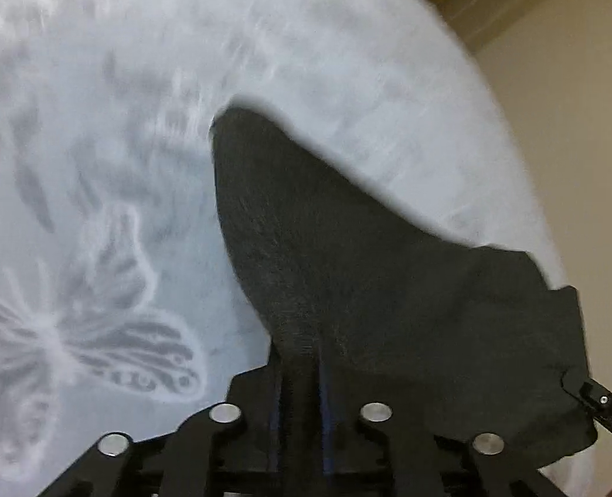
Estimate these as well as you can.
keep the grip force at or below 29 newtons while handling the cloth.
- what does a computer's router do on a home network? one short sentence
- it passes data between the devices at home and the internet.
- Which one is closer up, the dark grey folded pants @ [361, 293] or the bed @ [10, 152]?
- The bed.
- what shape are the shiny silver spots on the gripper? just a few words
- round, like small discs
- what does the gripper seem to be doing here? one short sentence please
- it seems to be handling or folding a piece of dark cloth on a bed.
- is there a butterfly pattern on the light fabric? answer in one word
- yes
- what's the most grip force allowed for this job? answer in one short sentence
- the grip force can go up to 29 newtons.
